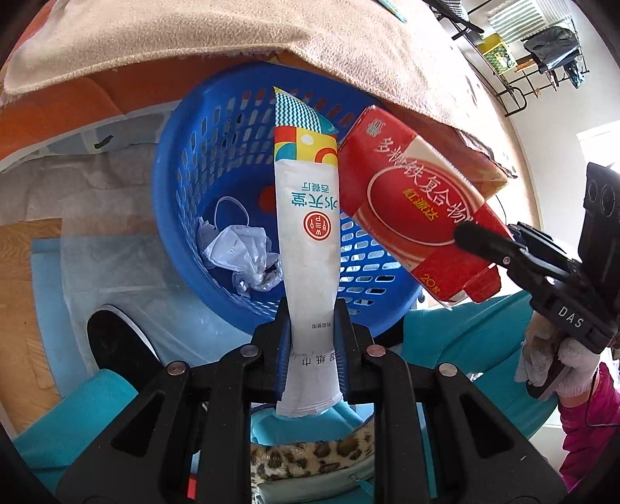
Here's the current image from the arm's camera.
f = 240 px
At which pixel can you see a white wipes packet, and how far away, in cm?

x=308, y=217, 11 cm

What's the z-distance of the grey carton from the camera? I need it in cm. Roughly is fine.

I can't see the grey carton here.

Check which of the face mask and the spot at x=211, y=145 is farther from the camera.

Of the face mask and the spot at x=211, y=145, the one farther from the camera is the face mask.

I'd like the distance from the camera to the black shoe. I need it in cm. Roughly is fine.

The black shoe appears at a camera distance of 24 cm.

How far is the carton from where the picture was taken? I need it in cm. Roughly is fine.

The distance from the camera to the carton comes out to 15 cm.

